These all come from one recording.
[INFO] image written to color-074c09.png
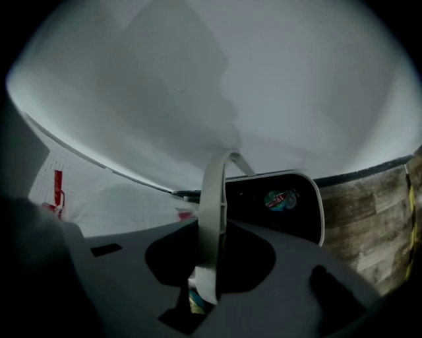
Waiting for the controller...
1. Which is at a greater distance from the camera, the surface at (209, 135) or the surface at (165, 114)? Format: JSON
{"result": "surface at (209, 135)"}
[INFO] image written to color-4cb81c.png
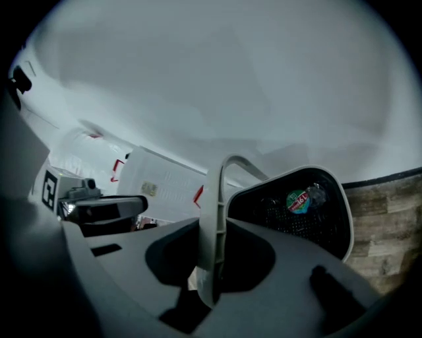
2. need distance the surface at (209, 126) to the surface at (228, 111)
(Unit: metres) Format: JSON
{"result_m": 0.059}
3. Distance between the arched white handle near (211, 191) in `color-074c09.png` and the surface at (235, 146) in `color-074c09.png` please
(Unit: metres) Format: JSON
{"result_m": 0.061}
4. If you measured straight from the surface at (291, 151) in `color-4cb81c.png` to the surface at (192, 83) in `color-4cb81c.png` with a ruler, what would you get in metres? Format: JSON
{"result_m": 0.244}
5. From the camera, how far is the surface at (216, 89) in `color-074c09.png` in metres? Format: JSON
{"result_m": 0.058}
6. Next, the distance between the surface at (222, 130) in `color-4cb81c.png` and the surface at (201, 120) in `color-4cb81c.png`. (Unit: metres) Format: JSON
{"result_m": 0.048}
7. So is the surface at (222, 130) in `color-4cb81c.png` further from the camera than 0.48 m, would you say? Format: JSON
{"result": false}
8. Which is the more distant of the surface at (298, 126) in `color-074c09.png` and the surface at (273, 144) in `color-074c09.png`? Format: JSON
{"result": "surface at (273, 144) in `color-074c09.png`"}
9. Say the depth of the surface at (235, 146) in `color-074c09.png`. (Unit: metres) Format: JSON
{"result_m": 0.114}
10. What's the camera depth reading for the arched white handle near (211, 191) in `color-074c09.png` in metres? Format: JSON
{"result_m": 0.087}
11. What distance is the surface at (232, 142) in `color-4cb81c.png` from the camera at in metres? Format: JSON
{"result_m": 0.231}
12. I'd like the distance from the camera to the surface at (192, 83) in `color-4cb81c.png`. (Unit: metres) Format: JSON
{"result_m": 0.117}
